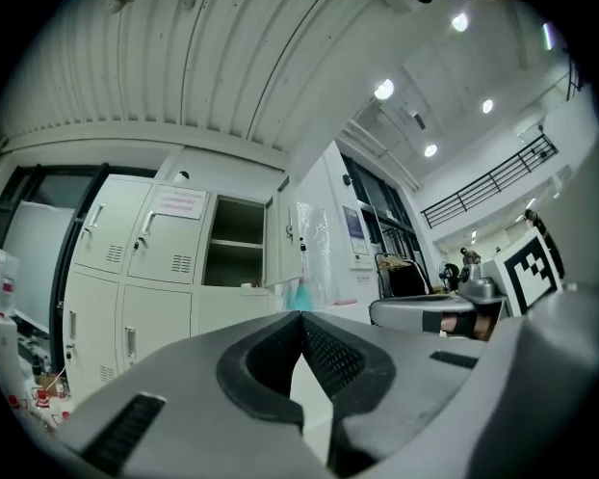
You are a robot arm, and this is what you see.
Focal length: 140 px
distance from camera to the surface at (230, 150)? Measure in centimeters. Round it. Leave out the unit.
126
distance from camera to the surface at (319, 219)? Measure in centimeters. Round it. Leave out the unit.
100
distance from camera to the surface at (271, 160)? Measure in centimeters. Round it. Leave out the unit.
145
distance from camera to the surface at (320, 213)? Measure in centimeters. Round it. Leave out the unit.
103
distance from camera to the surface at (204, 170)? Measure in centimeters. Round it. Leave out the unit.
111
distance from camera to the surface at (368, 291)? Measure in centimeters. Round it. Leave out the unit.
153
